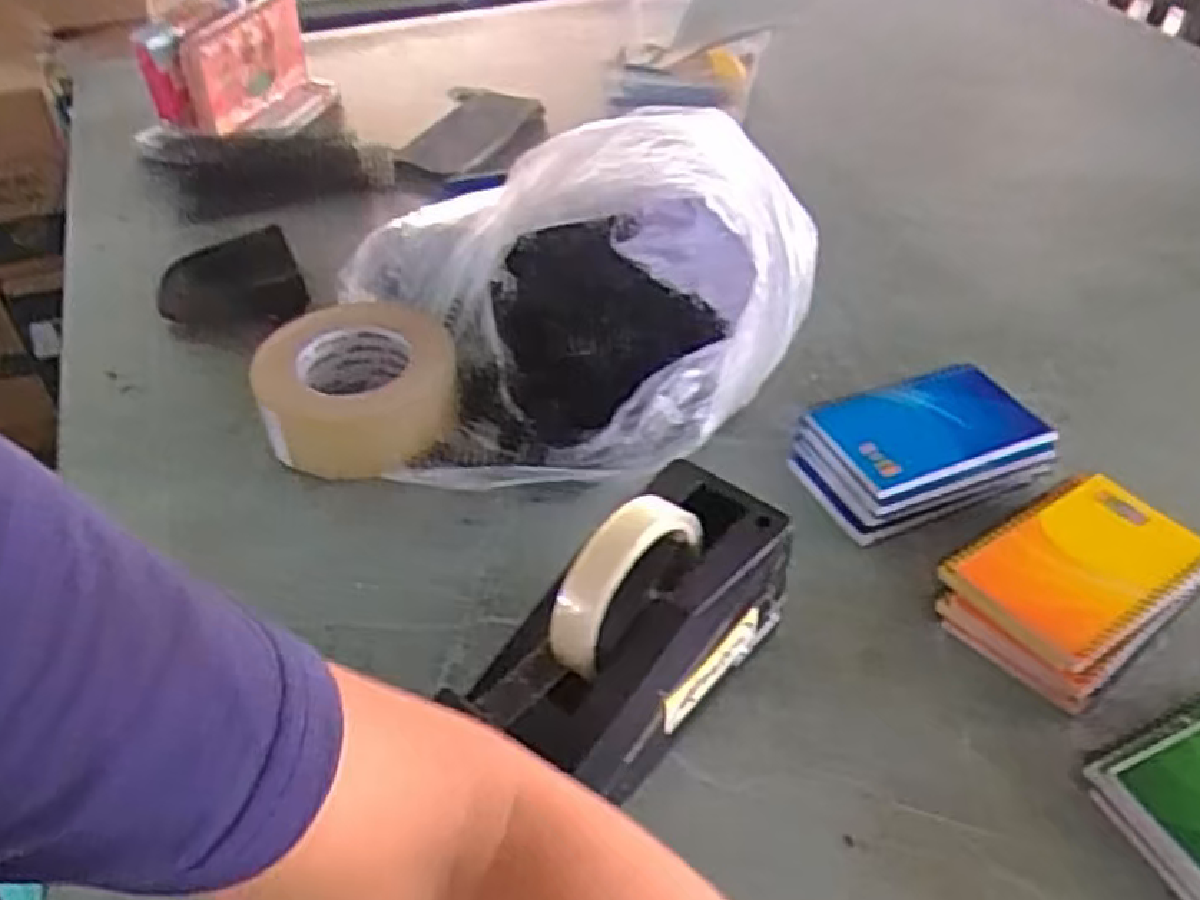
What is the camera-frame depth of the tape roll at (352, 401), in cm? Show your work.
Edges: (250, 388), (456, 388)
Physical size parallel to the image plane ≈ 14.2 cm
Apparent size = 456 - 250 = 206 px
Focal length ≈ 1010 px
Depth = focal length * physical size / apparent size = 1010 * 14.2 / 206 = 69.6 cm
